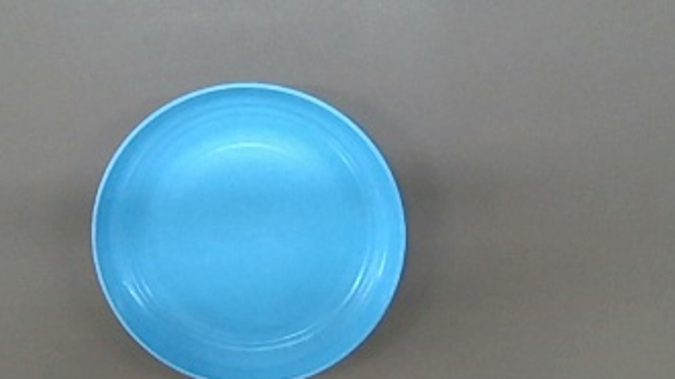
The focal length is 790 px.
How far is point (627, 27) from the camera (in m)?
0.496
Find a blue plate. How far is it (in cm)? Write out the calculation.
Pixel: (249, 221)
Edge pixels: (92, 235), (404, 235)
Span in the image = 404 − 92 = 312 px
Real span ≈ 19.8 cm
Distance from the camera = focal length × real span ÷ span in the image = 790 × 19.8 ÷ 312 = 50.1 cm
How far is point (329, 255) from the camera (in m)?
0.521
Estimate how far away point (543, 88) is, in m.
0.504
